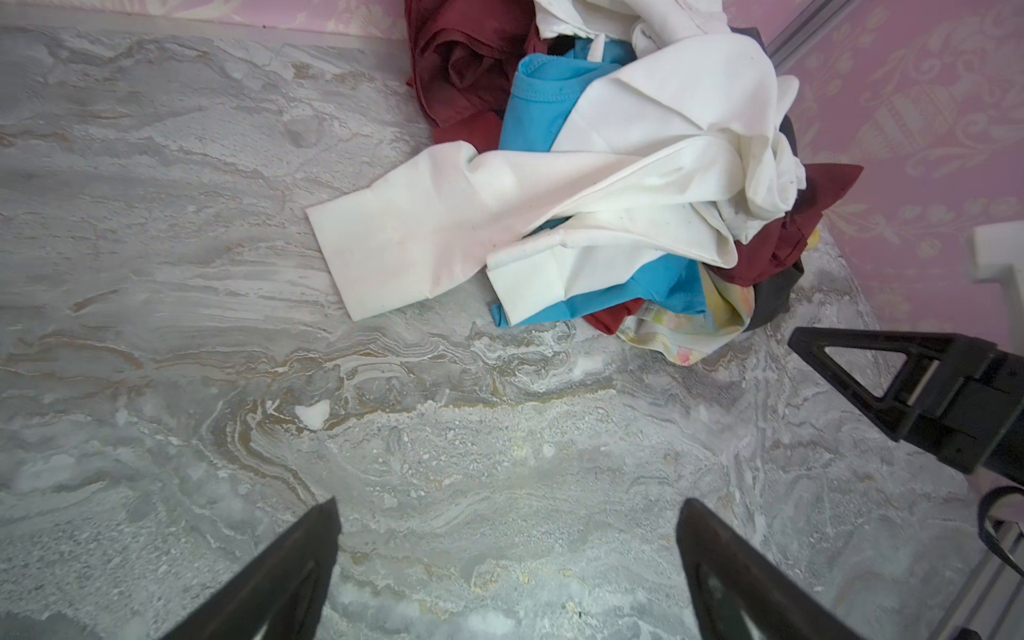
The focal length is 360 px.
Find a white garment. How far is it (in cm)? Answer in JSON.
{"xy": [410, 234], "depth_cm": 29.7}
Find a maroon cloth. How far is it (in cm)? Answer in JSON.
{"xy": [773, 249], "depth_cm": 39.0}
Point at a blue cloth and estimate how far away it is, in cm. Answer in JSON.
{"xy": [552, 78], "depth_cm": 28.6}
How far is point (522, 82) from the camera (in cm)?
27.7
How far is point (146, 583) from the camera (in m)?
0.20
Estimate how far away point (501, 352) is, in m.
0.31
